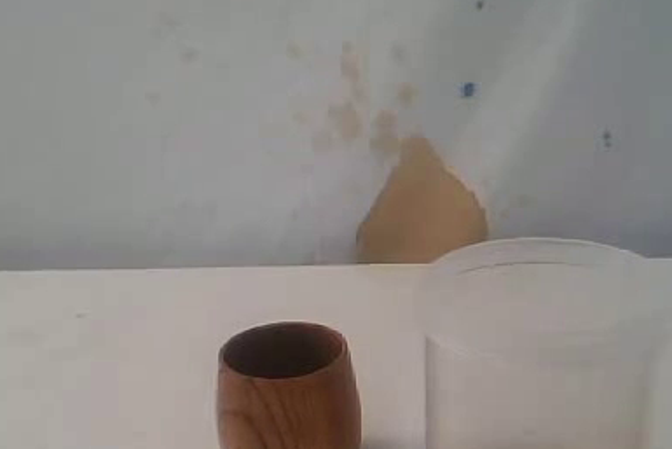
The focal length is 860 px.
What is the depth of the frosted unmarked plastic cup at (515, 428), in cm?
32.5
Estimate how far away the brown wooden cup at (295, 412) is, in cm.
42.1
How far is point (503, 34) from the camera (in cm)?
62.0
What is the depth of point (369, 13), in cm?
61.9
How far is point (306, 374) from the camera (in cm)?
41.4
